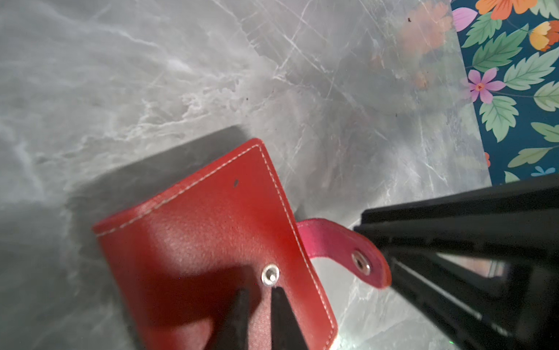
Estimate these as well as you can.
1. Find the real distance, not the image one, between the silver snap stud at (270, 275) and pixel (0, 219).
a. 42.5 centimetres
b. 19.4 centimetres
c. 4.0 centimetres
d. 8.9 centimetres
d
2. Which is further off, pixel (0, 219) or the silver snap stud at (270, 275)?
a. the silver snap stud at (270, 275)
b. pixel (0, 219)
a
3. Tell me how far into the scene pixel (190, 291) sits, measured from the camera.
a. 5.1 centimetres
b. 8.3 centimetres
b
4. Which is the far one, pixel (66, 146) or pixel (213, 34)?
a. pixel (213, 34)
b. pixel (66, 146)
a
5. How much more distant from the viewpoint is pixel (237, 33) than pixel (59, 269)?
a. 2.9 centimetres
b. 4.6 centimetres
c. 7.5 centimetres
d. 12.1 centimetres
b
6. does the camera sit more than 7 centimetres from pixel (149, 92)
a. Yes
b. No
a
